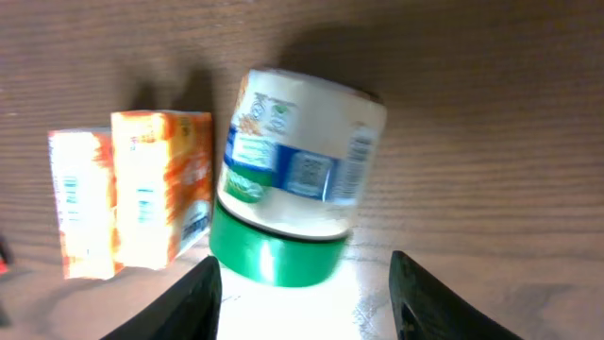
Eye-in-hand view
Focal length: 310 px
In the camera's view, should the gripper head right or left to get from the green lid to the small orange tissue packet at column 162, row 138?
left
In this photo, which edge of the green lid faces toward the small orange tissue packet at column 162, row 138: right or left?
left
